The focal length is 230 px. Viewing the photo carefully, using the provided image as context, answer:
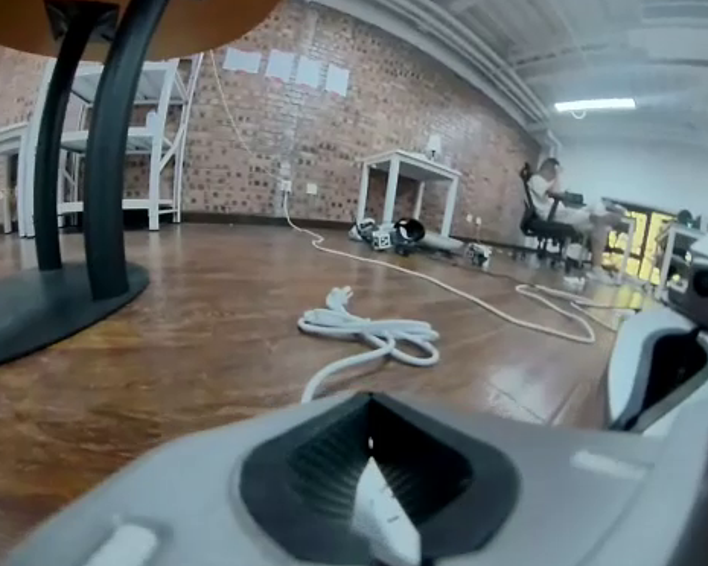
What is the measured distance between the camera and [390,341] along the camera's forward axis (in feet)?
0.896

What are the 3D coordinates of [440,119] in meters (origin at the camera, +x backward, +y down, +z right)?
(-2.154, -1.839, 0.970)

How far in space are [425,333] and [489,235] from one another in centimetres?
358.5

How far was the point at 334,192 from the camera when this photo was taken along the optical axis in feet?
6.354

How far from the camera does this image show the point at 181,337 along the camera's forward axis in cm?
24.1

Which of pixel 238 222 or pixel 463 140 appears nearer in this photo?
pixel 238 222

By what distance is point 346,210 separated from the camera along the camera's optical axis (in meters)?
2.044

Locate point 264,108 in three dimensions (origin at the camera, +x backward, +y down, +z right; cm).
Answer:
(-145.3, -135.1, -69.5)

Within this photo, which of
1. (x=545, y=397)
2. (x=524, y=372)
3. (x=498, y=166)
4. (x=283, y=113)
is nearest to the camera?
(x=545, y=397)

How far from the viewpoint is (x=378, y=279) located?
60.7 centimetres

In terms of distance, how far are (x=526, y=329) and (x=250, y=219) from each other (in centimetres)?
184.2

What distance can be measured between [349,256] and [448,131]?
242.7cm

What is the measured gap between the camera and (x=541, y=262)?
1.832 m

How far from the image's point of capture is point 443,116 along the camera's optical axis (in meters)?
2.157

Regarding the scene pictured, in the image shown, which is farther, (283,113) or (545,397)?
(283,113)

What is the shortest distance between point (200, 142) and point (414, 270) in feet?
5.777

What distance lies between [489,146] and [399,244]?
109.68 inches

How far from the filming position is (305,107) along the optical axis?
157.8cm

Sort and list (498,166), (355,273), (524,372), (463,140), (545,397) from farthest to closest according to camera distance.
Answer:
(498,166) > (463,140) > (355,273) > (524,372) > (545,397)

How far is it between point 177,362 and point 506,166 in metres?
4.126

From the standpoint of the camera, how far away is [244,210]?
1655mm

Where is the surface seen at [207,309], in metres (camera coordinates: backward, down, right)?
(-0.319, 0.041, -0.227)
